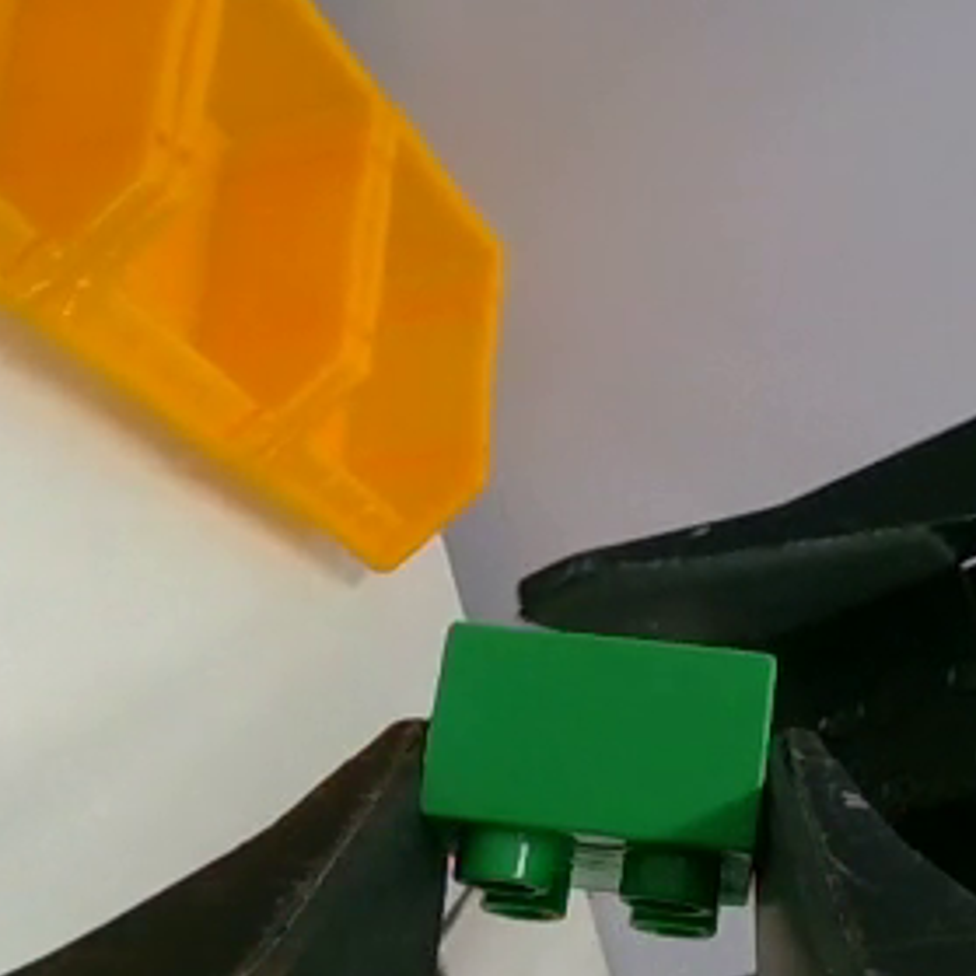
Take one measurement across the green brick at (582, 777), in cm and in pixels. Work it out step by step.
Actual size ≈ 3.1 cm
Edges: (424, 758), (761, 800)
Apparent size = √((761 − 424)² + (800 − 758)²) = 340 px
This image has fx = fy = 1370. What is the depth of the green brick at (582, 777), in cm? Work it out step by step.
Depth = focal length × actual size / apparent size = 1370 × 3.1 / 340 = 12.5 cm
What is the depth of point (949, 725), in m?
0.24
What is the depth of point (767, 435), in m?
0.76
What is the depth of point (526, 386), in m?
0.79
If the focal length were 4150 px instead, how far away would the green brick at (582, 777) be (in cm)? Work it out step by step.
Depth = focal length × actual size / apparent size = 4150 × 3.1 / 340 = 37.8 cm
